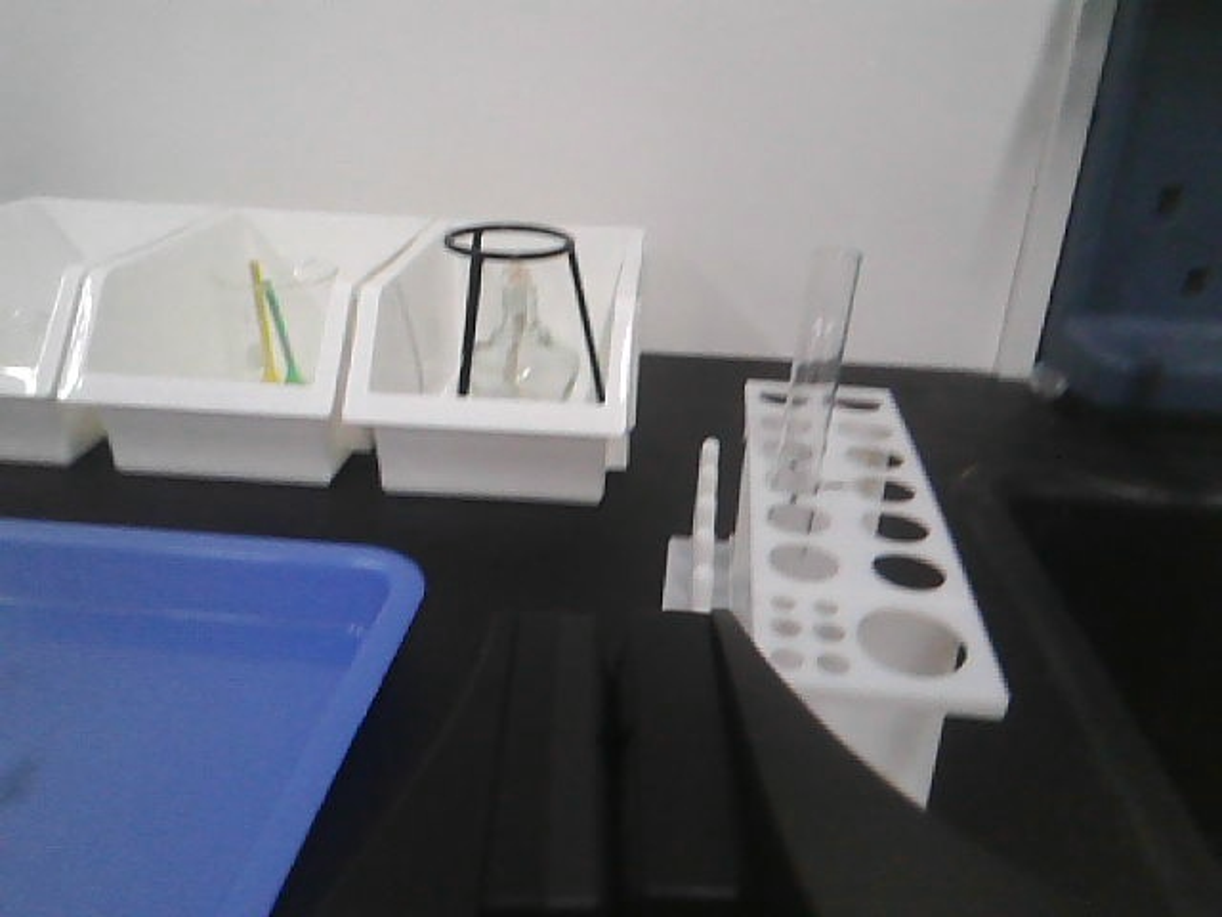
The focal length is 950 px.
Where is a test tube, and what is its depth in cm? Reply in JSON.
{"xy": [816, 342], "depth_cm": 37.0}
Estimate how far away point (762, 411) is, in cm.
43.5
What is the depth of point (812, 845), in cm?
6.9
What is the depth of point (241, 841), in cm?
32.6
